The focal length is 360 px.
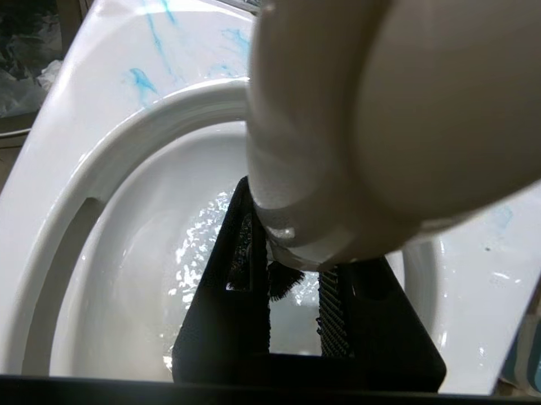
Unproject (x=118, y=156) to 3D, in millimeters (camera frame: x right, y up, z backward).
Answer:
(-120, 36, -280)

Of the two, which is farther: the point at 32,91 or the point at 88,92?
the point at 32,91

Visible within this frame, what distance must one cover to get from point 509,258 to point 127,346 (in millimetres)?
336

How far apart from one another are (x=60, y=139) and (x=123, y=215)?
0.093 metres

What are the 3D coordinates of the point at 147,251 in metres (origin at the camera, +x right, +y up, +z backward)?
(-0.125, -0.050, -0.365)

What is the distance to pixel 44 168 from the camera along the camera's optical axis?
25.6cm

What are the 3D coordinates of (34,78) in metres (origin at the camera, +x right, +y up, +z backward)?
(-0.327, 0.172, -0.482)

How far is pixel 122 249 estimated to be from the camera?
342mm

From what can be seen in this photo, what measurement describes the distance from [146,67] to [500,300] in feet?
1.014

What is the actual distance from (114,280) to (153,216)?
2.81 inches

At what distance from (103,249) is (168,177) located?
0.088 metres

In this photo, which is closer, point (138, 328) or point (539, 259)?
point (539, 259)

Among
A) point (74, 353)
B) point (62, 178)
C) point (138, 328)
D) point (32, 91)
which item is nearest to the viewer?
point (62, 178)

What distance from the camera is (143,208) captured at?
1.134ft

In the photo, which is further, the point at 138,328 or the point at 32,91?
the point at 32,91

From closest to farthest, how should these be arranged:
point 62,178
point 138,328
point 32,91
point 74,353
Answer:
point 62,178, point 74,353, point 138,328, point 32,91

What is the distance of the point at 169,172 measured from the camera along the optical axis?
34.0 cm

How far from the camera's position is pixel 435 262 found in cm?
26.5

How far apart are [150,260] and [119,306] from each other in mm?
54

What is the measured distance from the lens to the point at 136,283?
14.19 inches

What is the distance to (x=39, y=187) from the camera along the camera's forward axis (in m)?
0.254

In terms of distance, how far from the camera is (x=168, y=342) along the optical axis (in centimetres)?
36.2

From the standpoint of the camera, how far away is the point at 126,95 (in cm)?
26.9
